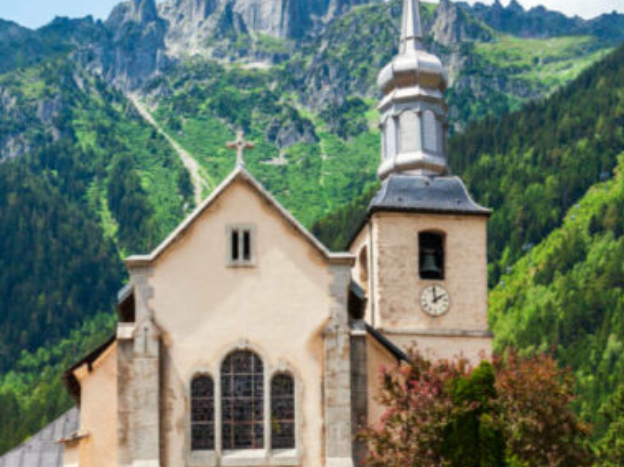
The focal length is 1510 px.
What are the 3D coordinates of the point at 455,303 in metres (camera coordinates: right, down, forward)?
(4.66, 2.28, 49.14)

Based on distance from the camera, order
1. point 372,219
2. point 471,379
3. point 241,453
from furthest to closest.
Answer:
point 372,219
point 241,453
point 471,379

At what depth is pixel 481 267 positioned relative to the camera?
49.7 meters

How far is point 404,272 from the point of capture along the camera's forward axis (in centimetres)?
4915

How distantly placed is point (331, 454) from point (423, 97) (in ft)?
60.6

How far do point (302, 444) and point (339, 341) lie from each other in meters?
2.93

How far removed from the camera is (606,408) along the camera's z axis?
1927 inches

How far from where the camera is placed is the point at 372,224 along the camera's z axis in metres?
49.9

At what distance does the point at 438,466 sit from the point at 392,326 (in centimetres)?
1378

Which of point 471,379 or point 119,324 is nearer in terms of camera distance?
point 471,379

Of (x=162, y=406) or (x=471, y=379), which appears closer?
(x=471, y=379)

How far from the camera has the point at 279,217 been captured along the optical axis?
137 feet

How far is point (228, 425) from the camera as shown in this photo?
39961 mm

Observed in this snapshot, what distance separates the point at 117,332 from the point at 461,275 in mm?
13846

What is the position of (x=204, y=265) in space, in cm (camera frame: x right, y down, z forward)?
(-291, 88, 4111)

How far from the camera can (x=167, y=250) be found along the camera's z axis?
4077 centimetres

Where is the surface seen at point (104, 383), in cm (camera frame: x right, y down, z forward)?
(-570, 414, 4132)

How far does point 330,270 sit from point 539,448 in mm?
7630

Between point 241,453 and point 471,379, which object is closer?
point 471,379

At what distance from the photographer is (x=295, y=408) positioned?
4002 centimetres

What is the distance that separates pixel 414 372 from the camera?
121 feet

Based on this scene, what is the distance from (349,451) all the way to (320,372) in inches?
97.8

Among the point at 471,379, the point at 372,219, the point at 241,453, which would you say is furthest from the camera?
the point at 372,219
